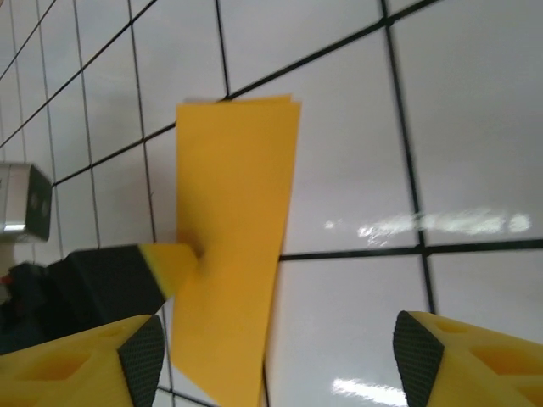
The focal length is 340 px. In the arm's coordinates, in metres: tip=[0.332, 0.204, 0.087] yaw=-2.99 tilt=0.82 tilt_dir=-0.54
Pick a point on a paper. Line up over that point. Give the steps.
Paper: at (236, 146)
Where the gripper would land: (383, 283)
Gap right in the image ~ -0.088 m
Gap up in the image ~ 0.074 m
Image right, in the arm's axes = (cos(yaw), sin(yaw)) = (cos(-2.99), sin(-2.99)) = (-0.989, -0.151)
Image up, in the arm's axes = (-sin(yaw), cos(yaw)) = (0.151, -0.989)
Move = gap right * image right + gap up * image up = -0.088 * (-0.989, -0.151) + 0.074 * (0.151, -0.989) = (0.098, -0.060) m
Goal = tip + move = (0.332, 0.204) + (0.098, -0.060) = (0.430, 0.144) m
Length of the move = sqrt(0.098**2 + (-0.060)**2) = 0.115 m
Already lined up (within 0.02 m)? 0.115 >= 0.02, so no
